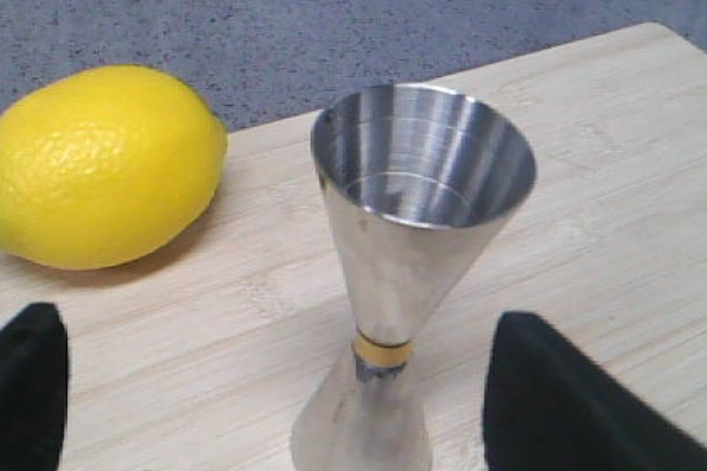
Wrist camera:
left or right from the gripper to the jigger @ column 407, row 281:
right
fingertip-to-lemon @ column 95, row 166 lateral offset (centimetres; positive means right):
-6
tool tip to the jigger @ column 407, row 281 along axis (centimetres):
5
